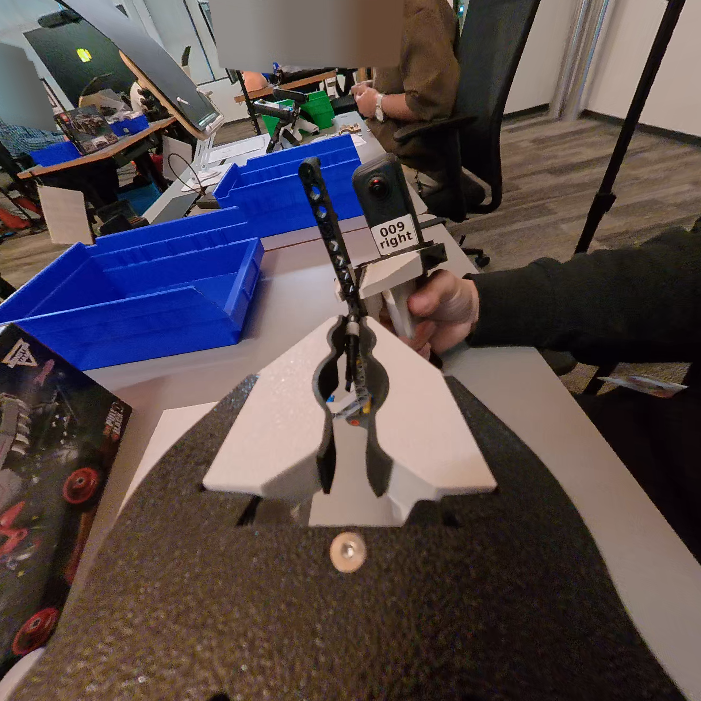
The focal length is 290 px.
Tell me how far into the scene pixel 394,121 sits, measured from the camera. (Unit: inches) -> 40.4 in.
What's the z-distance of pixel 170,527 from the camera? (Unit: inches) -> 2.2 in.
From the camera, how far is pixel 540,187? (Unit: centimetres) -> 208.2 cm.
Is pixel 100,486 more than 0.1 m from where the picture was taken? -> Yes.
